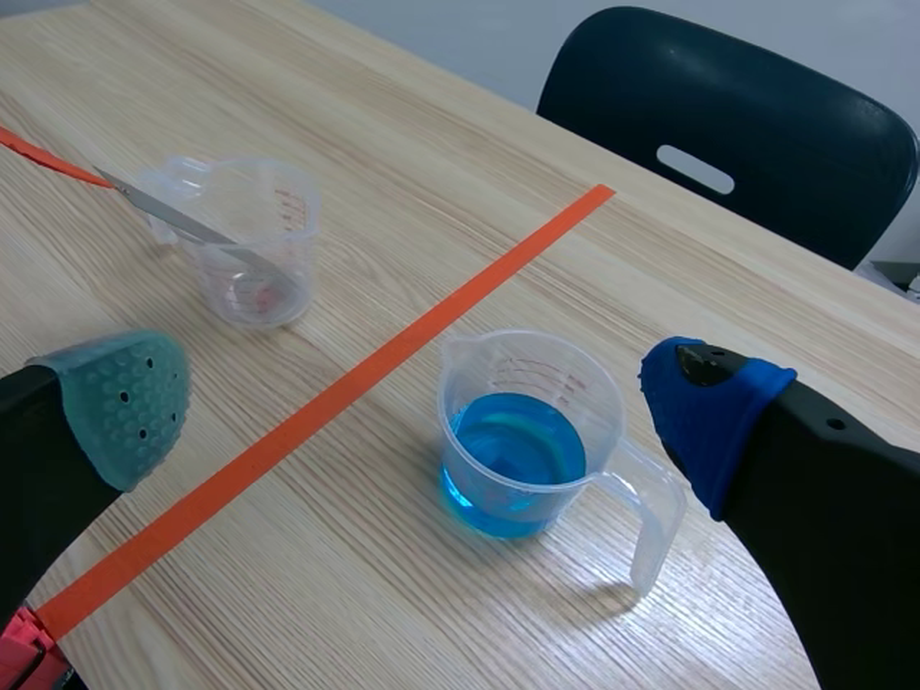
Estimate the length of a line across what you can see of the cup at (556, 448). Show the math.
Actual size ≈ 10.4 cm
Edge pixels: (522, 535), (592, 358)
Size in the image = sqrt((592 - 522)^2 + (535 - 358)^2) = 190 px
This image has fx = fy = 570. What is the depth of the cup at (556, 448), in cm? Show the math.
Depth = focal length * actual size / size in the image = 570 * 10.4 / 190 = 31.2 cm
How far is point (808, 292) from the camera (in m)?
0.495
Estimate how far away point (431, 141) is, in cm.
58.0
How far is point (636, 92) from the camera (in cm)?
71.9
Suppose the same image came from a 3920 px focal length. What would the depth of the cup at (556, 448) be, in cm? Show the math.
Depth = focal length * actual size / size in the image = 3920 * 10.4 / 190 = 214.6 cm
